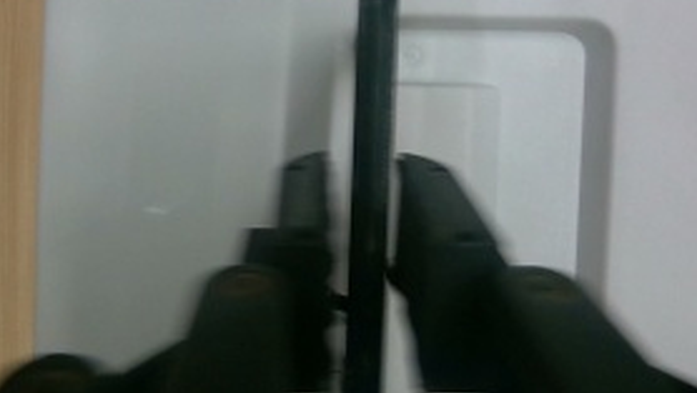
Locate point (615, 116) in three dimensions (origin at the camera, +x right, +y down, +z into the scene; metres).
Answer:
(0.129, -0.039, 0.272)

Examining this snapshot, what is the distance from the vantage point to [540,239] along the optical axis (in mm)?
274

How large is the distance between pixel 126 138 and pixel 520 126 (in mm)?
201

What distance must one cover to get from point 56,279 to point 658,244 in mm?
308

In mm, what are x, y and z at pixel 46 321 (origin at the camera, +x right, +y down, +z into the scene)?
(-164, 68, 285)

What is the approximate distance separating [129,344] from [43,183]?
98 mm

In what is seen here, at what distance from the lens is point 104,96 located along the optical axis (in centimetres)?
27.9

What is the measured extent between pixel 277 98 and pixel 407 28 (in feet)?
0.24

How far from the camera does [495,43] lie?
27.2 cm

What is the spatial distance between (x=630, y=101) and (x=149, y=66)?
0.24m

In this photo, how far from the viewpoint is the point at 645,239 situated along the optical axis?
10.75 inches

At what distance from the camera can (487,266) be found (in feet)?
0.28

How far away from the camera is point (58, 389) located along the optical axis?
6.1 cm

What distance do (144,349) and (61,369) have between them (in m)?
0.24

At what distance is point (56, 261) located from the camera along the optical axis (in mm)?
283

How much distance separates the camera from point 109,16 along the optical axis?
0.28 metres

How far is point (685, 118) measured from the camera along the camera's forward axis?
0.889 ft

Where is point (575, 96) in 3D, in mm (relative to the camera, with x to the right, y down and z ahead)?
(110, -49, 272)
